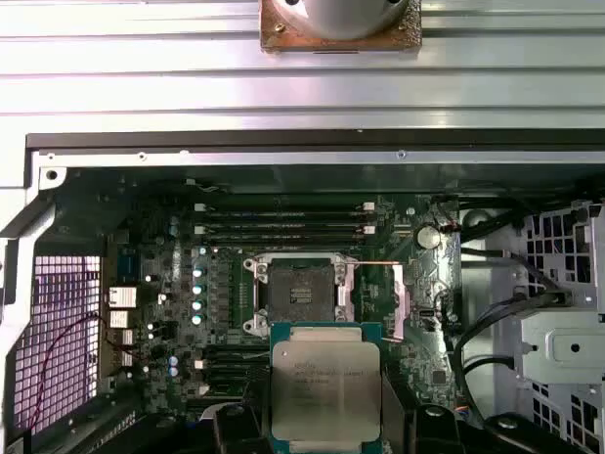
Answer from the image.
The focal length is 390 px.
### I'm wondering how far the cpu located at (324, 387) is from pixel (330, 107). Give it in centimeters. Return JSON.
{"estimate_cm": 29.0}

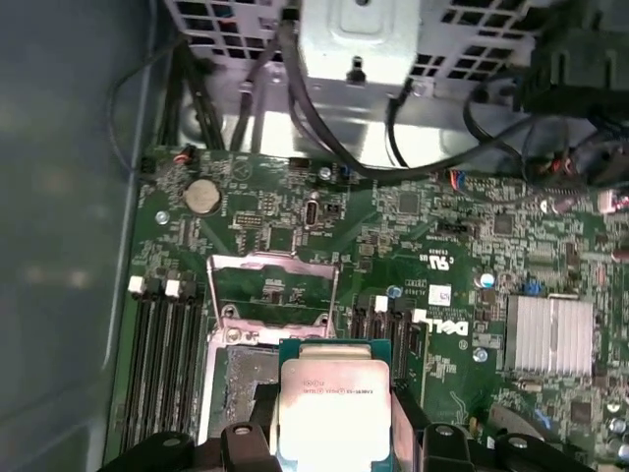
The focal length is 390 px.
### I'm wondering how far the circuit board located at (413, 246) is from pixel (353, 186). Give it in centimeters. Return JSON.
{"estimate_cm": 5.1}

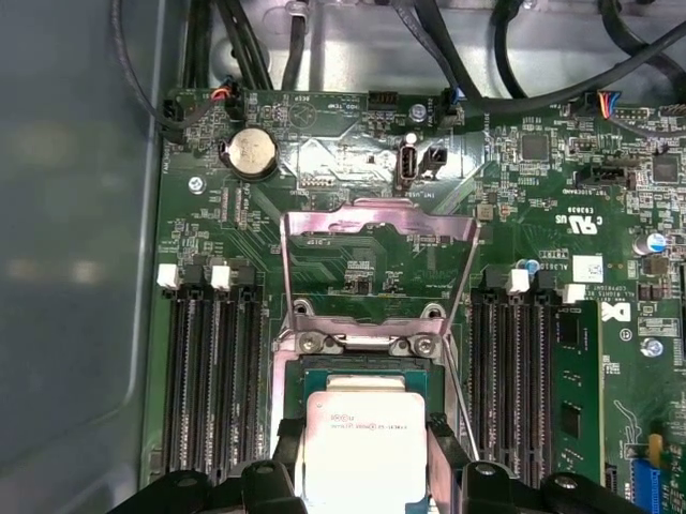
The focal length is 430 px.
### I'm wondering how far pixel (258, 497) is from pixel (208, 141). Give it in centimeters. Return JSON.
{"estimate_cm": 14.4}

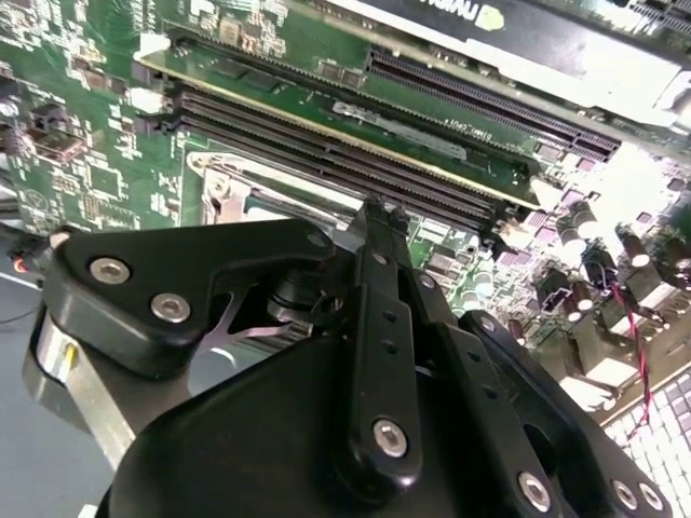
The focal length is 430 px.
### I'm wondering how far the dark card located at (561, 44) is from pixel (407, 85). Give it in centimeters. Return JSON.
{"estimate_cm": 7.1}

